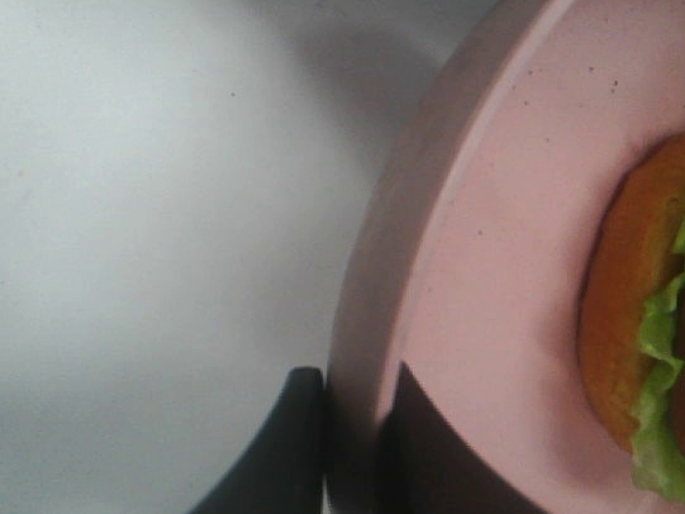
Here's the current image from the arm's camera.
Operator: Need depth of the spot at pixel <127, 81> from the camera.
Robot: Approx. 169 mm
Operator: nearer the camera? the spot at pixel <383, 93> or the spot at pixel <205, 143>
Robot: The spot at pixel <205, 143>
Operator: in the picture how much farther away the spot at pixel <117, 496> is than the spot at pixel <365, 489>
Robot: Approx. 108 mm
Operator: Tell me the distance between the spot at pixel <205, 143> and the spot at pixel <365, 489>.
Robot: Approx. 125 mm
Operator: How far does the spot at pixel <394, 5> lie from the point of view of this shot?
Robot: Approx. 226 mm
